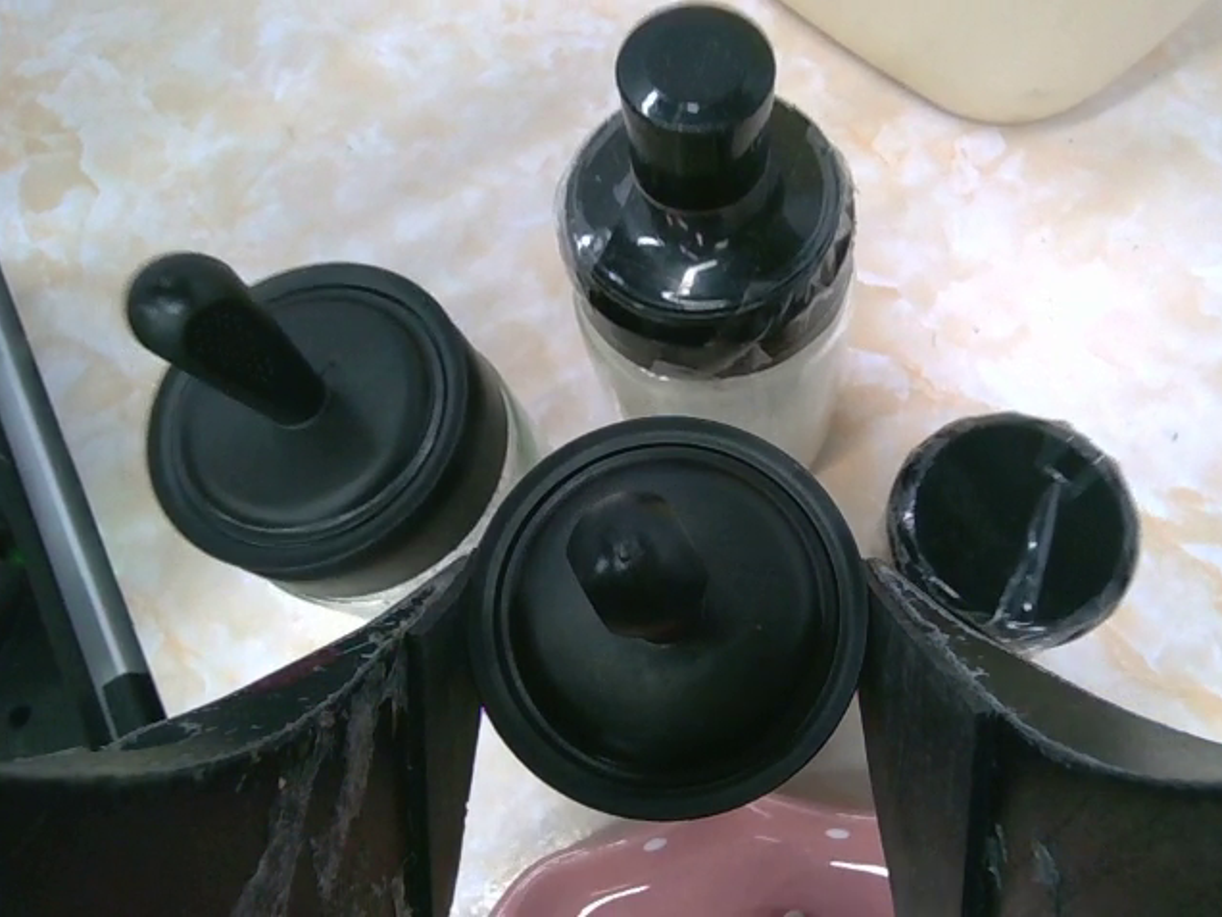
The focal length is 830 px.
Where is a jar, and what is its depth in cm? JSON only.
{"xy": [706, 204], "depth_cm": 14.1}
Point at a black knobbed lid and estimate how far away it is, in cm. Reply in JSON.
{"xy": [671, 591], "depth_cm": 9.8}
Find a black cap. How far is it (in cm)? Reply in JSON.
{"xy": [694, 56], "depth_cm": 12.6}
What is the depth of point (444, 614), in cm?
11.3
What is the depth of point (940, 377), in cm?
26.0
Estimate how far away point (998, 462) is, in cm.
13.9
